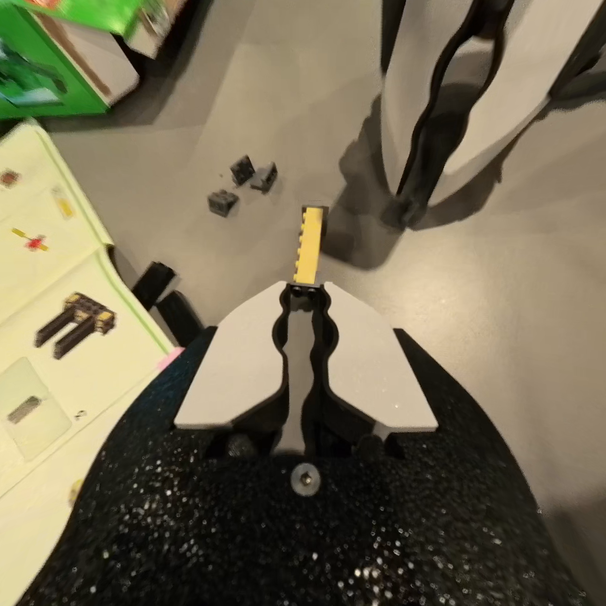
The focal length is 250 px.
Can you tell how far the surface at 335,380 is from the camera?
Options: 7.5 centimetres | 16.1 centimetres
7.5 centimetres
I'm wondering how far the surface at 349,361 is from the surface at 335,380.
0.9 centimetres
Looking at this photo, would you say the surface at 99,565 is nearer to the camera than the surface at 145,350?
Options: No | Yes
Yes
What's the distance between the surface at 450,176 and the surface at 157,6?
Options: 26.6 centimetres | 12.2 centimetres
26.6 centimetres
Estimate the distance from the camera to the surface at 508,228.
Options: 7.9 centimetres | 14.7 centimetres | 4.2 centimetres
14.7 centimetres
